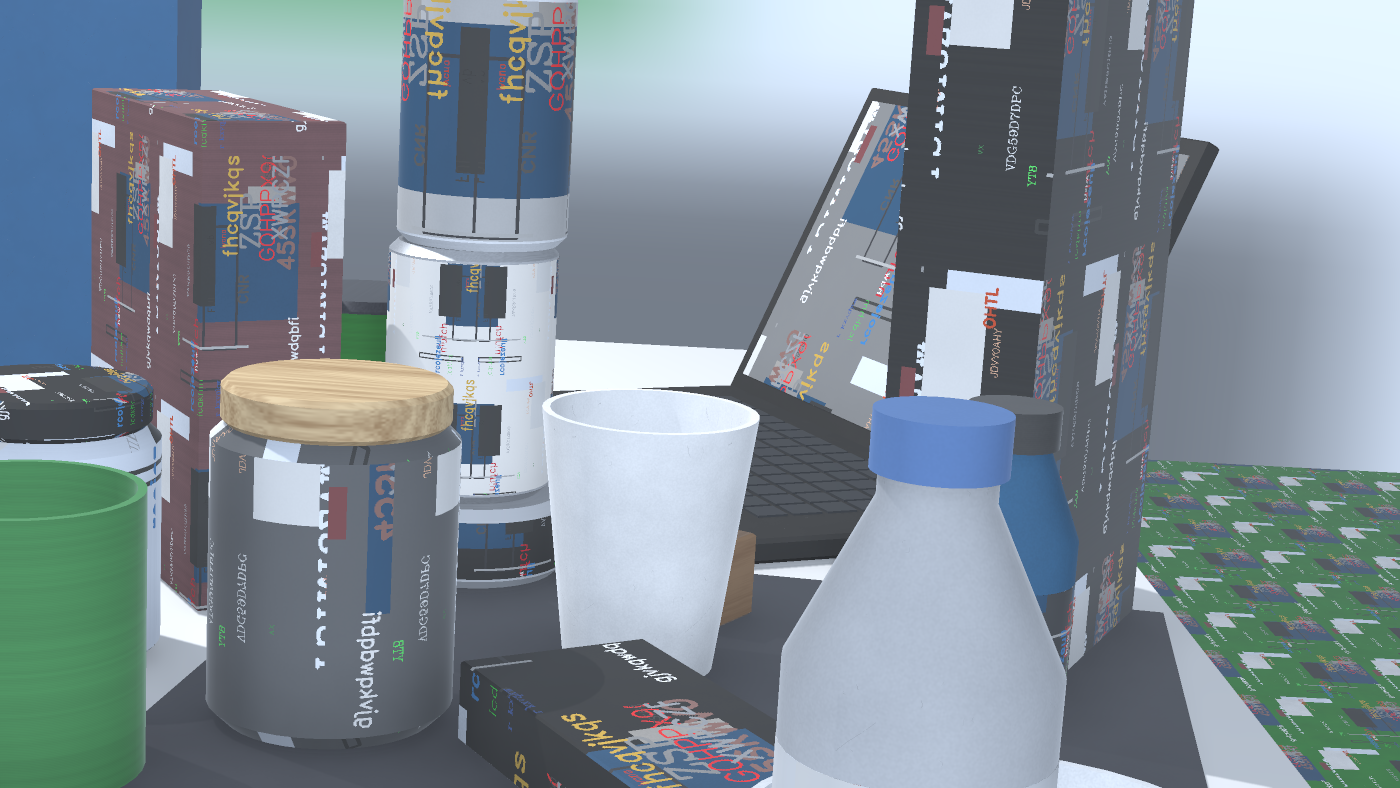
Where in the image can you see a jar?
(332,552)

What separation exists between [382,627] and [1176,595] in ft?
11.881

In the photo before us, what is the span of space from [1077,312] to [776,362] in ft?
1.693

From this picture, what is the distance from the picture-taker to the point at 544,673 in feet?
2.437

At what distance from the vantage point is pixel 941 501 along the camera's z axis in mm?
445

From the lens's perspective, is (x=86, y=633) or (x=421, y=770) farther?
(x=421, y=770)

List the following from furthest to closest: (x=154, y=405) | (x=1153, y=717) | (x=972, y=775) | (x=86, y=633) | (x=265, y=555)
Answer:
(x=154, y=405), (x=1153, y=717), (x=265, y=555), (x=86, y=633), (x=972, y=775)

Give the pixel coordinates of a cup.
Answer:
(646, 514)

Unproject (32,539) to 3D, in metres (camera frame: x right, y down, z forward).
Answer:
(-0.203, 0.044, 0.659)

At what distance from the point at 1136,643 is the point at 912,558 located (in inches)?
19.48

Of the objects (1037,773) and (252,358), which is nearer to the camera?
(1037,773)

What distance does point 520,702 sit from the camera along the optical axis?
0.713 meters

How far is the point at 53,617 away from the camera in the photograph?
66.7 cm

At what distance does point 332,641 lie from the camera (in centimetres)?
72.7

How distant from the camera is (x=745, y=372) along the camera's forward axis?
52.88 inches

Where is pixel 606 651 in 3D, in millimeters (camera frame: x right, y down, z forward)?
(-33, 91, 770)

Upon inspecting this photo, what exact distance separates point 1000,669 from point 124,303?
0.600 meters

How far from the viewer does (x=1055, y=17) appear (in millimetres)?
747

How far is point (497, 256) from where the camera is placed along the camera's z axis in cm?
91.6
